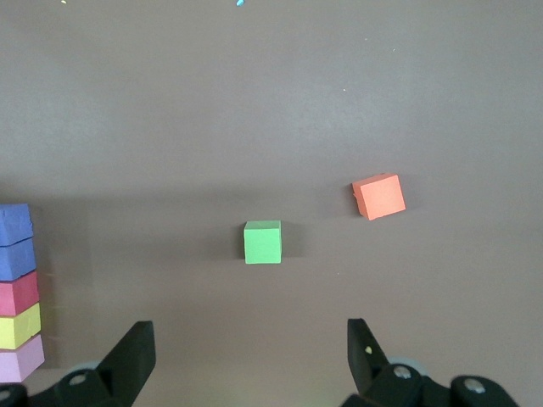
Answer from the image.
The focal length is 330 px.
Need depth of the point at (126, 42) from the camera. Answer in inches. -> About 21.4 in
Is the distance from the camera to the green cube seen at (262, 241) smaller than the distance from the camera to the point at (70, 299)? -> Yes
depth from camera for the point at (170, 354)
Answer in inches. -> About 25.3 in
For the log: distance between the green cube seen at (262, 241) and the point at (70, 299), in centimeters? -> About 40.3 cm
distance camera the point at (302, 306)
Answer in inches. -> About 24.4 in
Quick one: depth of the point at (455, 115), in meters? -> About 0.554 m
